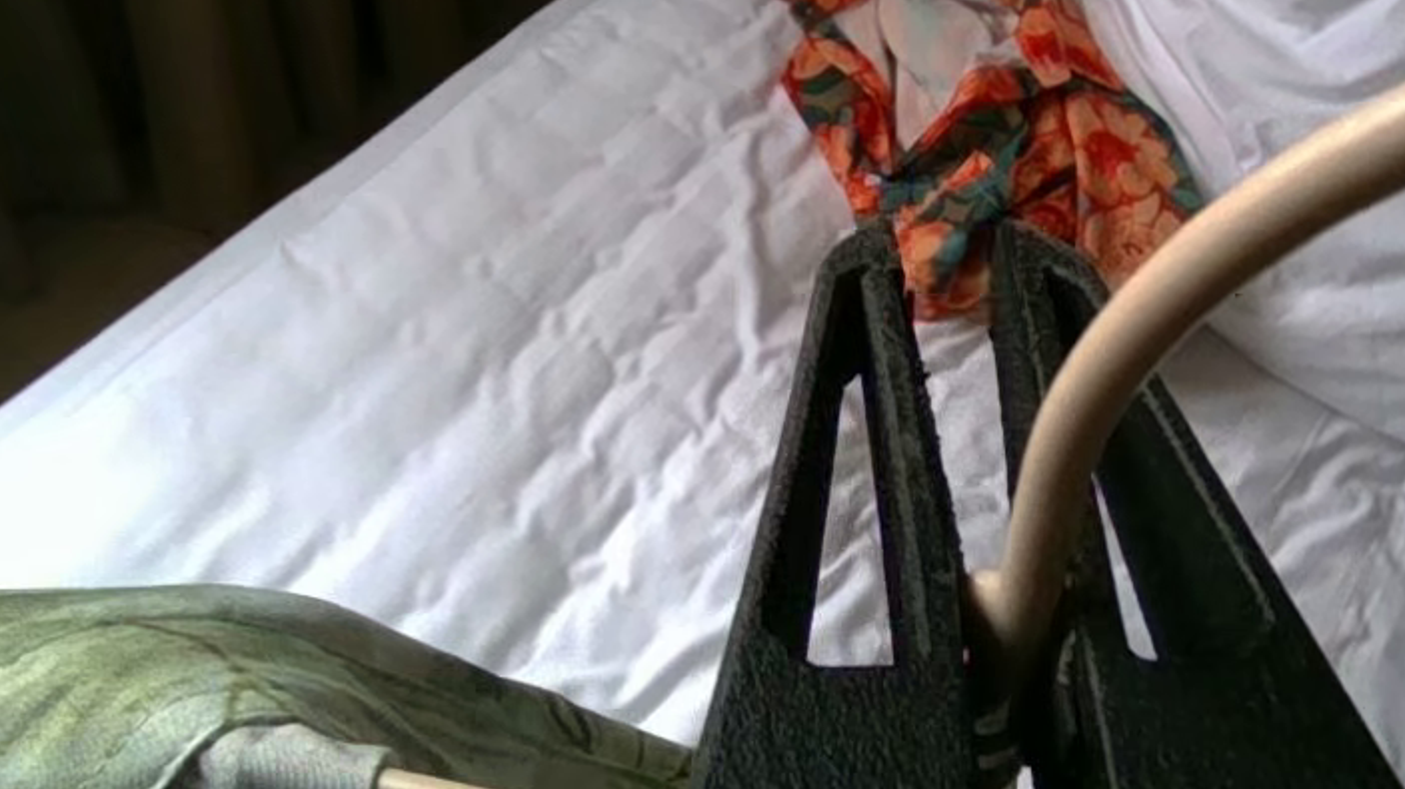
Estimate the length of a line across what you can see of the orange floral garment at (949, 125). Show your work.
Real size: about 21.7 cm
Edges: (846, 190), (1092, 38)
Size in pixels = sqrt((1092 - 846)^2 + (190 - 38)^2) = 289 px
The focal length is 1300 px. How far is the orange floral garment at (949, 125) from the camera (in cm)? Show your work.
Depth = focal length * real size / size in pixels = 1300 * 21.7 / 289 = 97.6 cm
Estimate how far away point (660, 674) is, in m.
0.73
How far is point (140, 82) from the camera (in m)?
1.55
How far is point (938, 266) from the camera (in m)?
0.91
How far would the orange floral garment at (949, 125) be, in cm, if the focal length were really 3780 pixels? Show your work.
Depth = focal length * real size / size in pixels = 3780 * 21.7 / 289 = 283.8 cm
